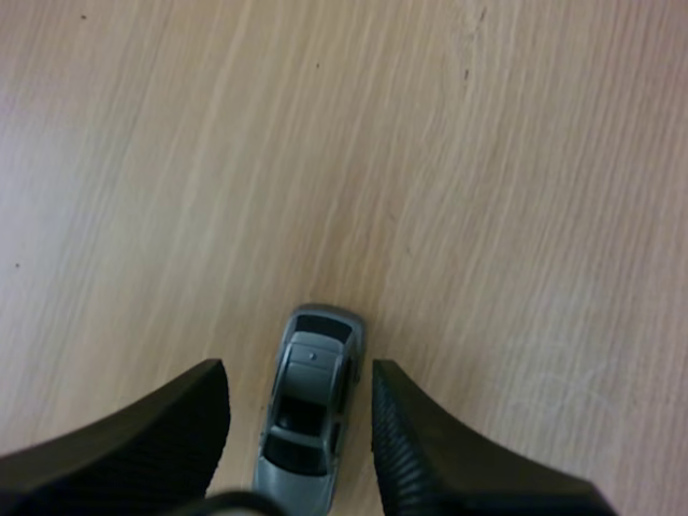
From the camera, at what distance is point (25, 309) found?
15.5 centimetres

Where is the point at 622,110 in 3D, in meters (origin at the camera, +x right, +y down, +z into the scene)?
(0.093, -0.051, 0.139)

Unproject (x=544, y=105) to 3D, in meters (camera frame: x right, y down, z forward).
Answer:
(0.068, -0.054, 0.142)

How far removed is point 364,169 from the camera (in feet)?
0.480

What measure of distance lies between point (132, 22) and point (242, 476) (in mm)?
174

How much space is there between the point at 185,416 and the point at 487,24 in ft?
0.515

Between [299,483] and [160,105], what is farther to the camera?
[160,105]

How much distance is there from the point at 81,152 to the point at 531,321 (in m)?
0.175

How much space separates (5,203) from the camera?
6.27 inches

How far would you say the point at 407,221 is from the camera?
144mm

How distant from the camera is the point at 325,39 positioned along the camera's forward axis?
0.151m

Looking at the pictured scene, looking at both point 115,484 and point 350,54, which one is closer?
point 115,484

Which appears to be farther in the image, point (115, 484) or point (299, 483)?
point (299, 483)

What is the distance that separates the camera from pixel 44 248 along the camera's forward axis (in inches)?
6.15

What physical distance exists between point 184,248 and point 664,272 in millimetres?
164

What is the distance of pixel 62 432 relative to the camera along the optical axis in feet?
0.494

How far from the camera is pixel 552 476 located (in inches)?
2.55
